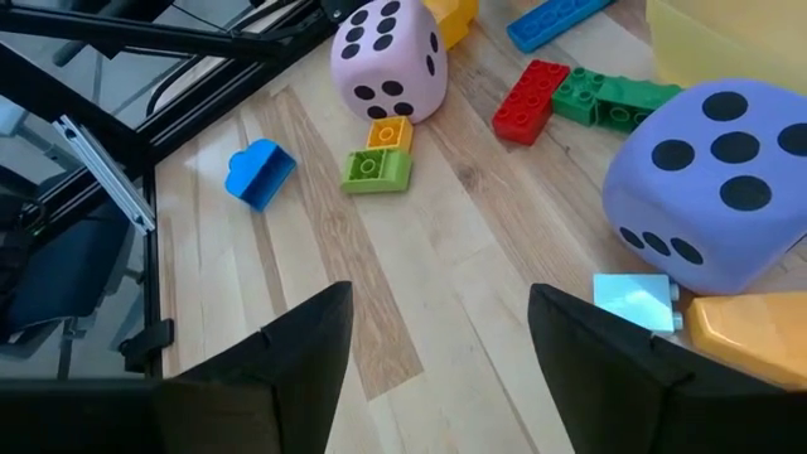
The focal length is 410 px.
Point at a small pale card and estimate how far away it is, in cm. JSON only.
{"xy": [634, 300], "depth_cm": 22.7}
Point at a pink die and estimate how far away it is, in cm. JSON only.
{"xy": [388, 57], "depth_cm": 30.7}
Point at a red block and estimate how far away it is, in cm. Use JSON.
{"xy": [530, 98], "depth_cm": 30.9}
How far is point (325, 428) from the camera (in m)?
0.09
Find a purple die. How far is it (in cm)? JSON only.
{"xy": [713, 189], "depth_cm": 17.7}
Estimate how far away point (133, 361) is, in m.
0.38
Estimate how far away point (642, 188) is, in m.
0.19
